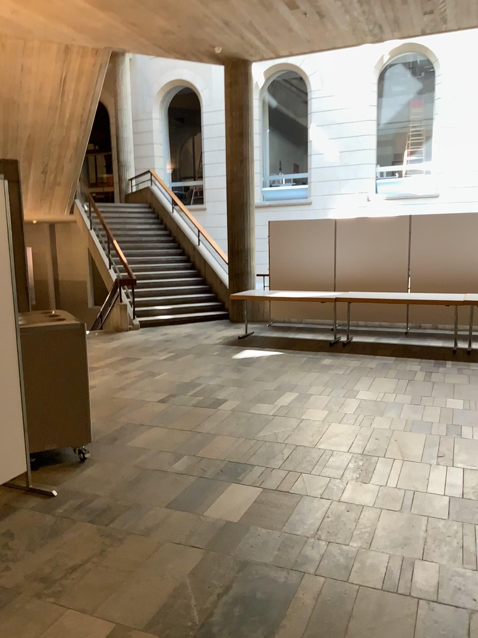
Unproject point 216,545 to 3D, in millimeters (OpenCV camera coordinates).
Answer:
(-109, 1191, 2707)

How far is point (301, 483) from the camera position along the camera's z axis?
11.2ft

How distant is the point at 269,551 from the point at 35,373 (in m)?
1.89

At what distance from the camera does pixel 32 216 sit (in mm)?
4906

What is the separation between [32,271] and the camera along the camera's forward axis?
16.4 ft

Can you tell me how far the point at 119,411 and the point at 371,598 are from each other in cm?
313

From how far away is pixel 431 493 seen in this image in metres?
3.21

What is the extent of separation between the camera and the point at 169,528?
2.89 m

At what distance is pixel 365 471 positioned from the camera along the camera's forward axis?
355 centimetres

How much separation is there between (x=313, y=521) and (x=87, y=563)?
3.96 feet

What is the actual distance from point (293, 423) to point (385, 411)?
2.82 feet

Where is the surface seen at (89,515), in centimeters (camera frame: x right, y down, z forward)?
(-85, 117, 304)

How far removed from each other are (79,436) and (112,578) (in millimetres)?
1570

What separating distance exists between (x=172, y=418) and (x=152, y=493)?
4.59 feet

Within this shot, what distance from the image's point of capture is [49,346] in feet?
11.9

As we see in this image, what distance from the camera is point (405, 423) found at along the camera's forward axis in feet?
14.4

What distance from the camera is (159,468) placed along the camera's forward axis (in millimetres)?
3672

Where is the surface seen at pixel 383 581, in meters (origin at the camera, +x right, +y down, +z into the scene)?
(0.66, 1.22, 2.41)
